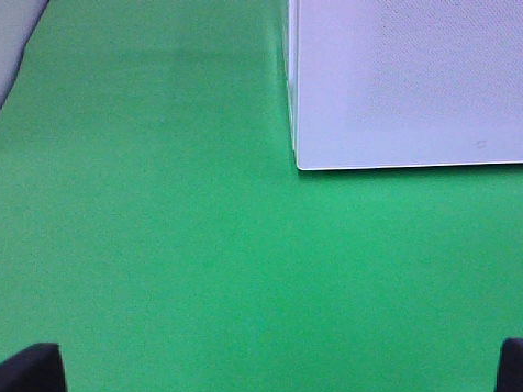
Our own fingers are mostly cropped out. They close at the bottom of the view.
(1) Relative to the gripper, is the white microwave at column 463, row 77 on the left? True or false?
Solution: false
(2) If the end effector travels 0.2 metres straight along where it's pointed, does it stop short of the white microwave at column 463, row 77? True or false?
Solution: true
